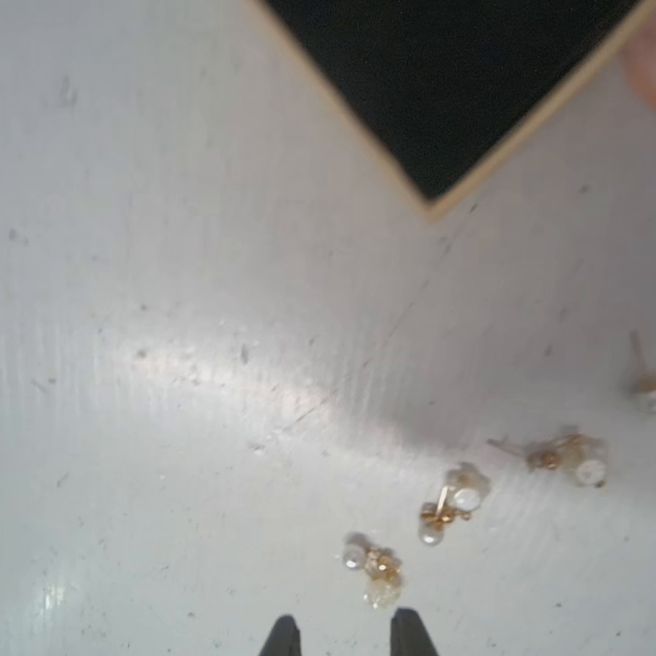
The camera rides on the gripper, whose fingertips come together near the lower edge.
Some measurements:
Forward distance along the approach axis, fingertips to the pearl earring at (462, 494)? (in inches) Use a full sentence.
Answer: The axial distance from the jaws to the pearl earring at (462, 494) is 1.5 in.
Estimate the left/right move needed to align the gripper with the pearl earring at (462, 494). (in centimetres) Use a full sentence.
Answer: Laterally, the pearl earring at (462, 494) lies away from the gripper tips by 4.1 cm right.
